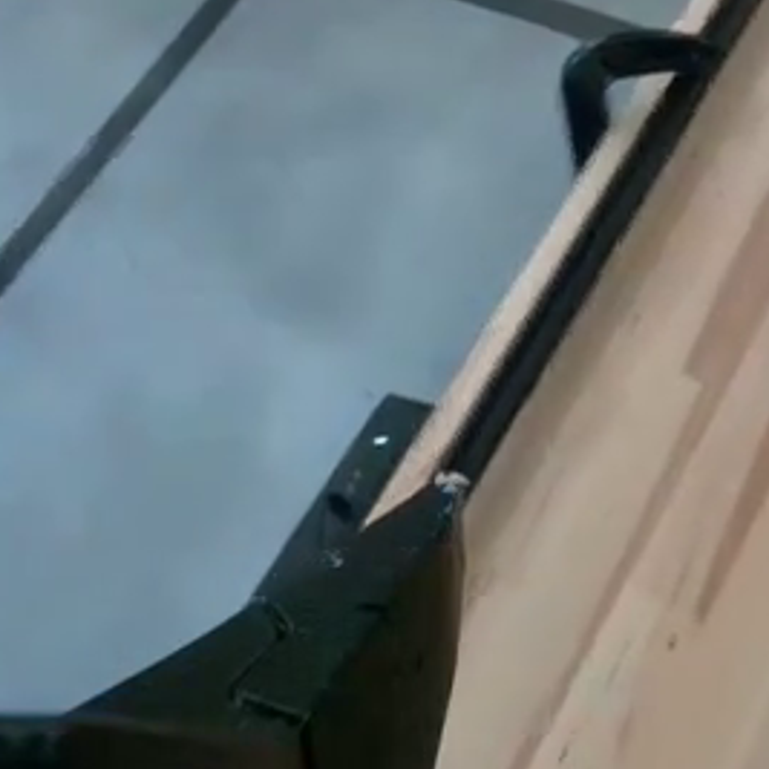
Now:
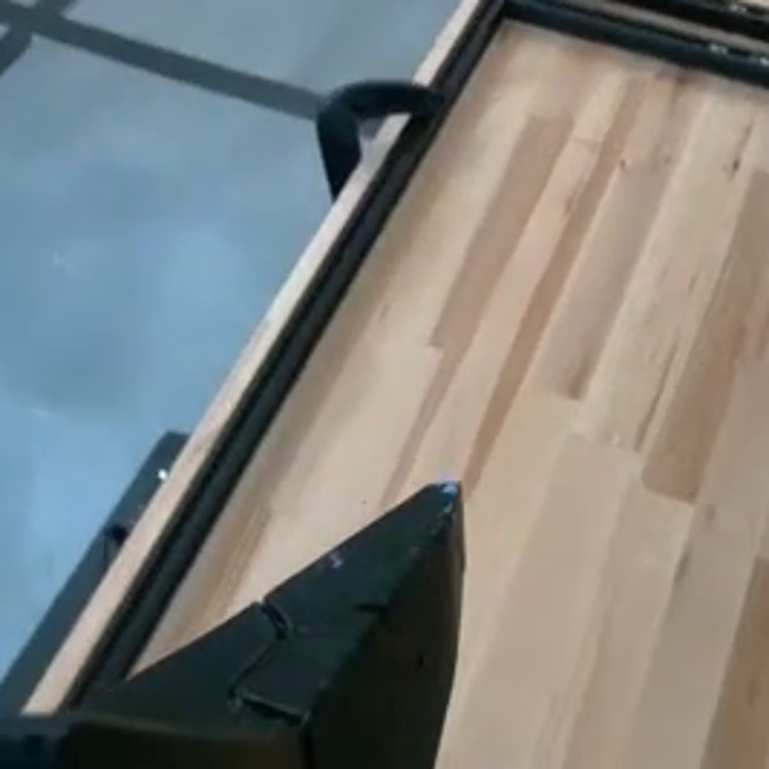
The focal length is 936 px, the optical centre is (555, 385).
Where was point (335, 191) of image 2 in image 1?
[580, 164]
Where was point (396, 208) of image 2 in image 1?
[652, 191]
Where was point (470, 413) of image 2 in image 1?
[731, 469]
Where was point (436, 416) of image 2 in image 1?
[688, 469]
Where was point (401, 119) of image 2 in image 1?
[663, 78]
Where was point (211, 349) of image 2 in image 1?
[441, 279]
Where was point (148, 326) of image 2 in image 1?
[381, 251]
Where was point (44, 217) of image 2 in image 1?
[289, 133]
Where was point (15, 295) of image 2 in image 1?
[260, 213]
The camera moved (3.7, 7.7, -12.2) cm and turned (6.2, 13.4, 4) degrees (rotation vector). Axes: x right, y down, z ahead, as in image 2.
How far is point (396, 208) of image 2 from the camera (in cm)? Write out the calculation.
In image 1: (652, 191)
Lens distortion: small
Without the rotation = (652, 191) rotated by (-6.2, -13.4, -4) degrees = (422, 296)
Shift in y = 296 - 208 = 88 px
Pixels from centre = 296 - 385 = -89 px
Depth = (focal length * move down - pixels from centre * move ahead) / shift = (936 * 7.7 - (-89) * (-12.2)) / 88 = (7207.2 - 1085.8) / 88 = 6121.4 / 88 = 69.6 cm
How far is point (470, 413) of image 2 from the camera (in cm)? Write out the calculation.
In image 1: (731, 469)
Lens distortion: small
Without the rotation = (731, 469) rotated by (-6.2, -13.4, -4) degrees = (520, 566)
Shift in y = 566 - 413 = 153 px
Pixels from centre = 566 - 385 = 181 px
Depth = (focal length * move down - pixels from centre * move ahead) / shift = (936 * 7.7 - 181 * (-12.2)) / 153 = (7207.2 - (-2208.2)) / 153 = 9415.4 / 153 = 61.5 cm
